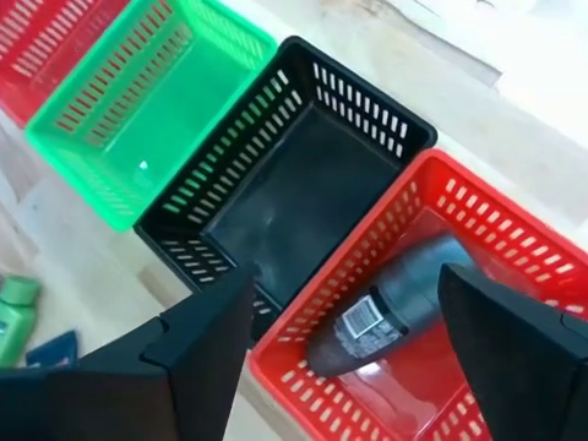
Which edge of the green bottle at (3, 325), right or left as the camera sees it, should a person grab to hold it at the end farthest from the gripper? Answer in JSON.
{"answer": "left"}
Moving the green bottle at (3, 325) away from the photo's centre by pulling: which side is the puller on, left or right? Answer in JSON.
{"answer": "left"}
